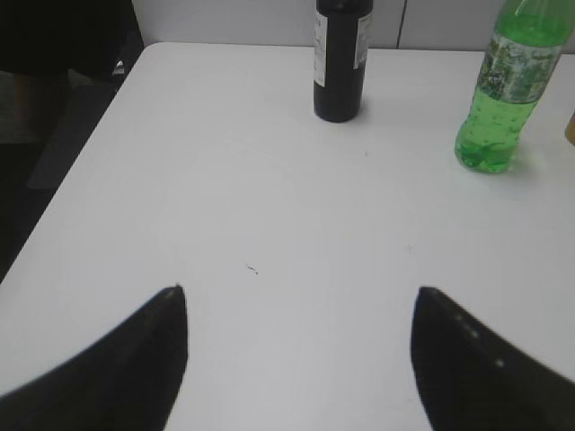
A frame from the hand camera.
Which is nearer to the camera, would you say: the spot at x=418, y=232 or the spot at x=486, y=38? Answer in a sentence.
Out of the spot at x=418, y=232 and the spot at x=486, y=38, closest to the camera is the spot at x=418, y=232.

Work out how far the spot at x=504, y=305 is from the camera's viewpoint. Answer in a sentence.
The spot at x=504, y=305 is at a depth of 367 mm.

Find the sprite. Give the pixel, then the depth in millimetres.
x=498, y=99, 400 mm

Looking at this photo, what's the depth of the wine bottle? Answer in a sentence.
The wine bottle lies at roughly 465 mm from the camera.

